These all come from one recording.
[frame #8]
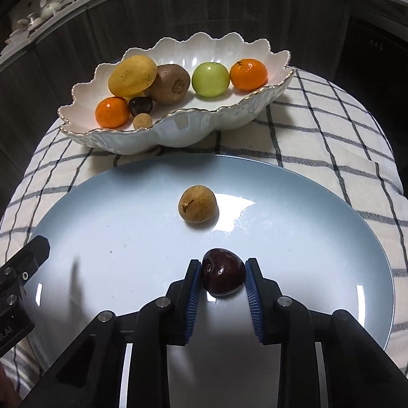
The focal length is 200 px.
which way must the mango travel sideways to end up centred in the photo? right
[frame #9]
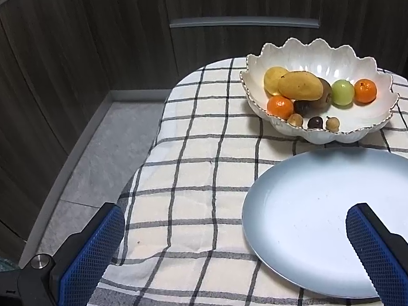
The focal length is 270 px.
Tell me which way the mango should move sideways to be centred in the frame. left
